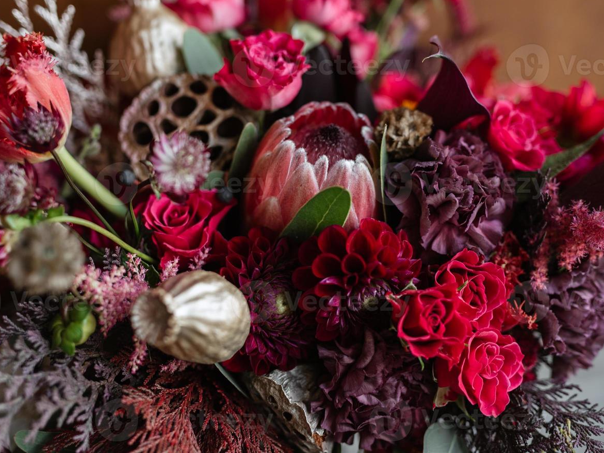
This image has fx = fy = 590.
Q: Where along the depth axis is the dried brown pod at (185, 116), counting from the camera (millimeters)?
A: About 352 millimeters.
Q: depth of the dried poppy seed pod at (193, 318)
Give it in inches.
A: About 9.5 inches from the camera.
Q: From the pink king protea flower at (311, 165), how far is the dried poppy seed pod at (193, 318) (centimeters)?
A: Around 9.7 centimeters, point to point.
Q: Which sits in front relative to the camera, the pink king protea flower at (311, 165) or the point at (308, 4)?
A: The pink king protea flower at (311, 165) is closest.
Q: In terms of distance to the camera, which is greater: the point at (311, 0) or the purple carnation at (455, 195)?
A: the point at (311, 0)
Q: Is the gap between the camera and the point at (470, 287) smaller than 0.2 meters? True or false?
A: false
